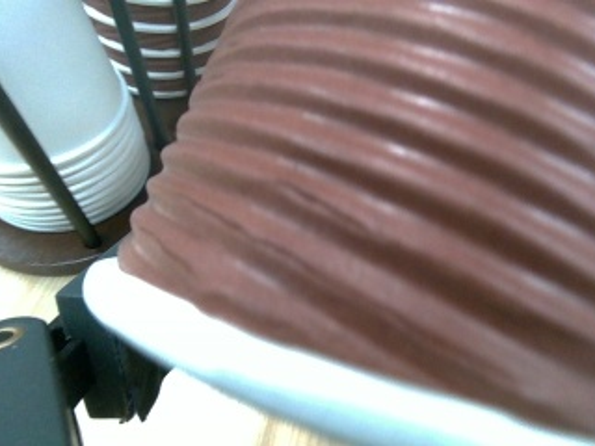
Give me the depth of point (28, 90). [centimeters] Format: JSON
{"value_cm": 14.2}

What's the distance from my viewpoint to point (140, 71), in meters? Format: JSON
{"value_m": 0.187}

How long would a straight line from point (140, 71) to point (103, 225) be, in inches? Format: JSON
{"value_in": 2.9}

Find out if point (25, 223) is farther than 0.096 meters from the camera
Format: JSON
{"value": true}

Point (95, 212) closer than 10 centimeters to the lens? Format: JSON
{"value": false}

